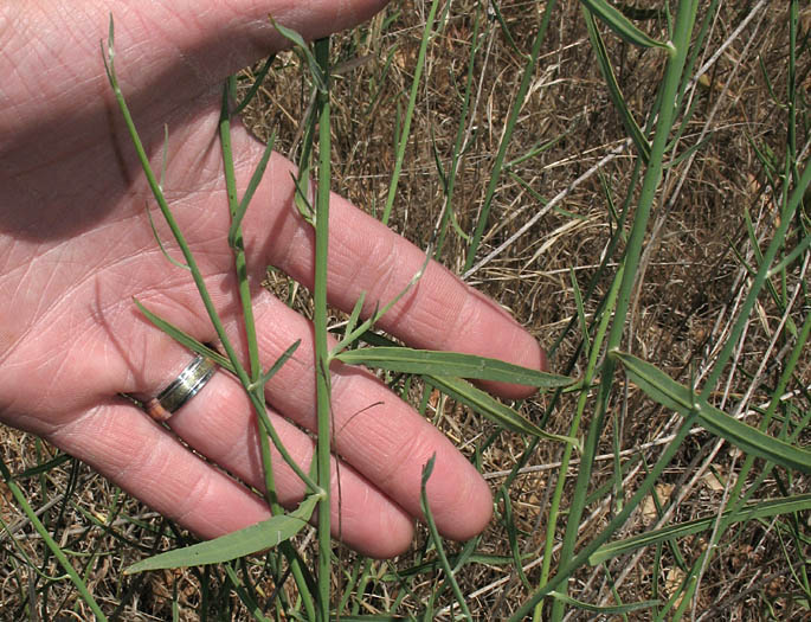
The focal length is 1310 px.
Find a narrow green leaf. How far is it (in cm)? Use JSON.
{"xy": [451, 365], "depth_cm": 27.9}
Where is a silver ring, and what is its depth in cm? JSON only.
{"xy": [181, 389], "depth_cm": 35.0}
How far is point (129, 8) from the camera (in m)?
0.297
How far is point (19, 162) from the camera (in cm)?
31.4
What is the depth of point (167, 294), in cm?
34.7
